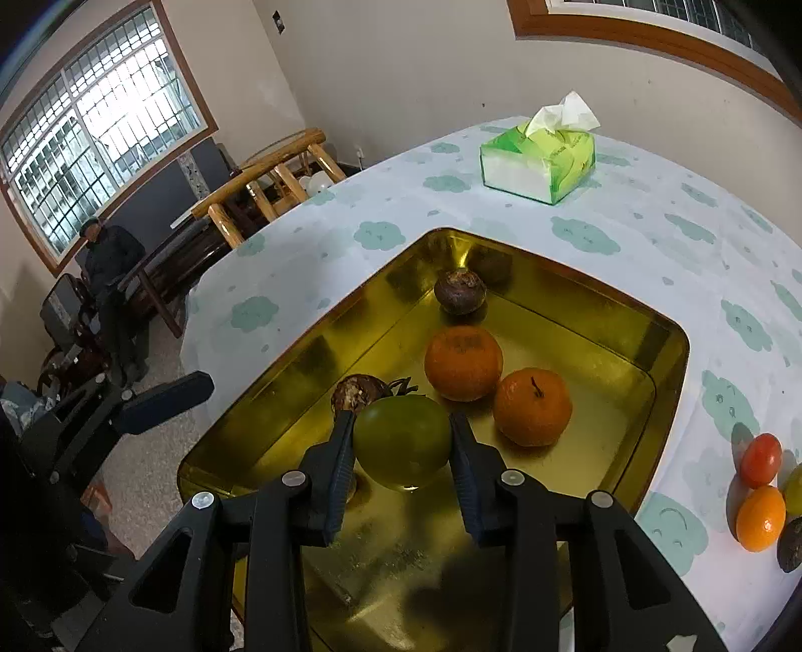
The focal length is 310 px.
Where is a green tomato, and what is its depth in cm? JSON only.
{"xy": [401, 439], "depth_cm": 9.8}
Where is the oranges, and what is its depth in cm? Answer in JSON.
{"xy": [532, 407], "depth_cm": 12.5}
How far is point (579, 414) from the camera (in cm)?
14.5
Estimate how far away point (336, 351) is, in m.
0.189
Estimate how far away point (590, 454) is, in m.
0.131
